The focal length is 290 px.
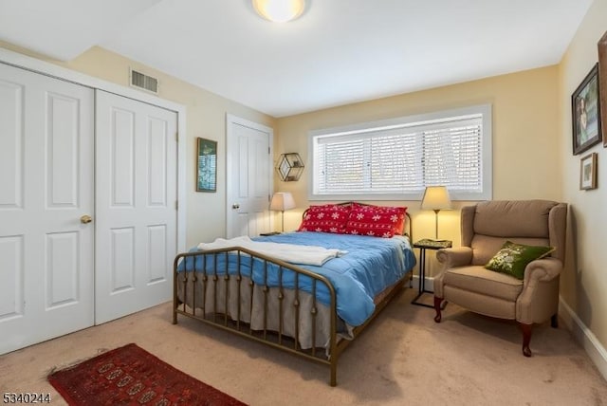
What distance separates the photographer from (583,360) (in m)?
1.96

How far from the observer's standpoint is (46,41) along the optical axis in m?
2.09

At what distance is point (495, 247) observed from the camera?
2.76m

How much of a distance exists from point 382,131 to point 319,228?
155cm

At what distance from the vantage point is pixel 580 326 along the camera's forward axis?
2.20m

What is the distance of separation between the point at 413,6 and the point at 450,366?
2.47m

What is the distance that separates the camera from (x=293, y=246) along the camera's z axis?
8.15 ft

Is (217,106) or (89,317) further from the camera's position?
(217,106)

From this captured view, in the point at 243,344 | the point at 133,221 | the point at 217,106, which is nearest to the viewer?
the point at 243,344

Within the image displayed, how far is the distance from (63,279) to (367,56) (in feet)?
10.8

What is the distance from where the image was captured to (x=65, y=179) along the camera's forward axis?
7.88ft

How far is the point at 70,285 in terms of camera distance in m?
2.43

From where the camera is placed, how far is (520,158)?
10.1 ft

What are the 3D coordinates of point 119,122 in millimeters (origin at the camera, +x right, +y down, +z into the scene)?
(-1715, -745, 2719)

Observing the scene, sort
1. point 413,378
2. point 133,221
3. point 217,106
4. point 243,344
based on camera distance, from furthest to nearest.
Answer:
point 217,106 → point 133,221 → point 243,344 → point 413,378

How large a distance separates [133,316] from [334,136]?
10.8 ft

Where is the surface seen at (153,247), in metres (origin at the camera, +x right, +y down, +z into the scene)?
(-1.56, 0.46, 3.03)

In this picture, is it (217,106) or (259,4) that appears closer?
(259,4)

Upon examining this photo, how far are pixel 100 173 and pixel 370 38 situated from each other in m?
2.62

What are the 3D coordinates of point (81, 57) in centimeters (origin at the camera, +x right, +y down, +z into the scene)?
(-188, -123, 247)

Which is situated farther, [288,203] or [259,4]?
[288,203]

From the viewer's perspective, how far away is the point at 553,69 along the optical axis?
294cm

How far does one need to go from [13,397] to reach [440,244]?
3.46m
